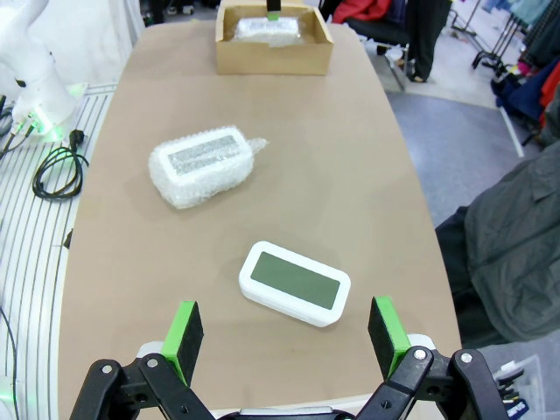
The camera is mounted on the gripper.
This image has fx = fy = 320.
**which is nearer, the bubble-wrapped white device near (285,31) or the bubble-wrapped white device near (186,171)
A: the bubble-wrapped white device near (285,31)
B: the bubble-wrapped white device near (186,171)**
B

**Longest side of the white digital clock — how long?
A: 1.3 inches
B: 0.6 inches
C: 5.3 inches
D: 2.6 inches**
C

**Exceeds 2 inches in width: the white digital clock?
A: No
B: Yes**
B

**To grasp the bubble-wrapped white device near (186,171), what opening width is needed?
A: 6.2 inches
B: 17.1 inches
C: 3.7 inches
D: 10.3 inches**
C

